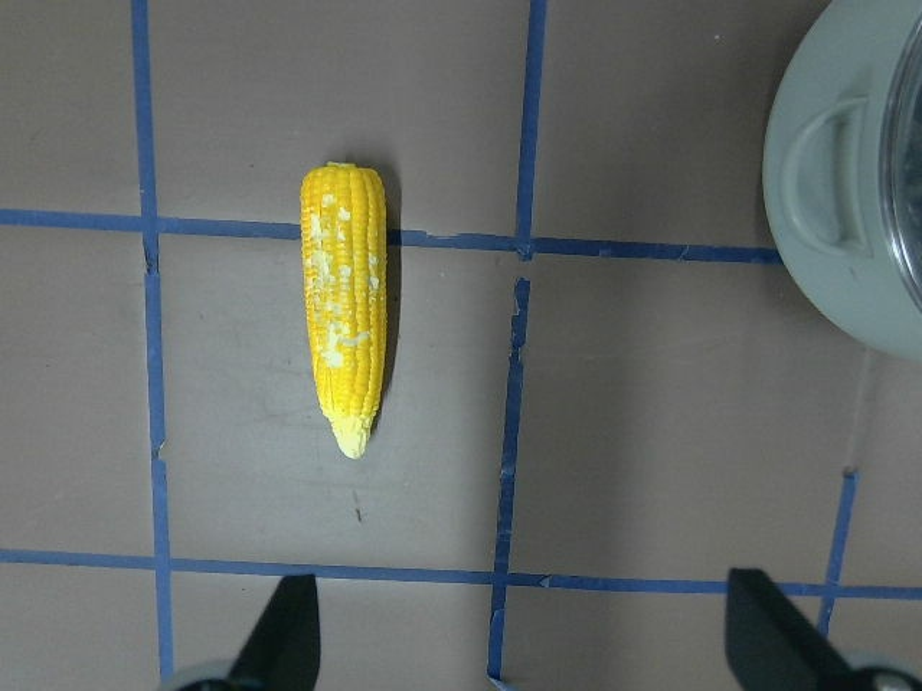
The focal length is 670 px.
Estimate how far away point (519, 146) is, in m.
0.417
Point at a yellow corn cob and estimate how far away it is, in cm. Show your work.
Location: (343, 238)
Endpoints: (343, 164), (343, 452)
Size in the image = 452 - 164 = 288 px
Actual size ≈ 17.9 cm
Distance = focal length · actual size / size in the image = 670 · 17.9 / 288 = 41.6 cm
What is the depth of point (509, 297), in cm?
43.7
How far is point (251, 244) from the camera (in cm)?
42.8
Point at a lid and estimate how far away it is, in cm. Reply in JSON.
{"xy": [901, 147], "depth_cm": 29.4}
